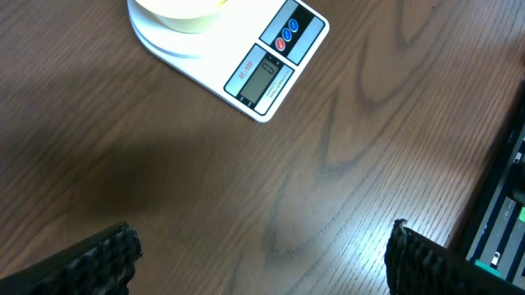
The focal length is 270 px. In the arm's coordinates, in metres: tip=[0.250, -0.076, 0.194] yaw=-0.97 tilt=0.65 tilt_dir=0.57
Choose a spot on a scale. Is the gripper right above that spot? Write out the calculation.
Scale: at (244, 58)
Where the gripper would land: (259, 214)
Gap right in the image ≈ -0.019 m
Gap up in the image ≈ 0.172 m
Image right, in the arm's axes = (cos(yaw), sin(yaw)) = (cos(-0.97), sin(-0.97)) = (0.565, -0.825)
Image up, in the arm's axes = (-sin(yaw), cos(yaw)) = (0.825, 0.565)
Move = gap right × image right + gap up × image up = -0.019 × (0.565, -0.825) + 0.172 × (0.825, 0.565) = (0.131, 0.113) m
New position = tip + move = (0.250, -0.076) + (0.131, 0.113) = (0.381, 0.037) m
Length of the move = √(0.131² + 0.113²) = 0.173 m
Lined up (within 0.02 m)? 0.173 ≥ 0.02, so no
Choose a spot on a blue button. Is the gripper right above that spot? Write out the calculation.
Blue button: at (292, 23)
Where the gripper would land: (259, 214)
Gap right in the image ≈ 0.036 m
Gap up in the image ≈ 0.220 m
Image right, in the arm's axes = (cos(yaw), sin(yaw)) = (cos(-0.97), sin(-0.97)) = (0.565, -0.825)
Image up, in the arm's axes = (-sin(yaw), cos(yaw)) = (0.825, 0.565)
Move = gap right × image right + gap up × image up = 0.036 × (0.565, -0.825) + 0.220 × (0.825, 0.565) = (0.202, 0.095) m
New position = tip + move = (0.250, -0.076) + (0.202, 0.095) = (0.452, 0.019) m
Length of the move = √(0.202² + 0.095²) = 0.223 m
Lined up (within 0.02 m)? 0.223 ≥ 0.02, so no
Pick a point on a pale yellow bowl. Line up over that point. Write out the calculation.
Pale yellow bowl: at (194, 20)
Where the gripper would land: (259, 214)
Gap right in the image ≈ -0.065 m
Gap up in the image ≈ 0.179 m
Image right, in the arm's axes = (cos(yaw), sin(yaw)) = (cos(-0.97), sin(-0.97)) = (0.565, -0.825)
Image up, in the arm's axes = (-sin(yaw), cos(yaw)) = (0.825, 0.565)
Move = gap right × image right + gap up × image up = -0.065 × (0.565, -0.825) + 0.179 × (0.825, 0.565) = (0.111, 0.155) m
New position = tip + move = (0.250, -0.076) + (0.111, 0.155) = (0.361, 0.079) m
Length of the move = √(0.111² + 0.155²) = 0.191 m
Lined up already (within 0.02 m)? 0.191 ≥ 0.02, so no
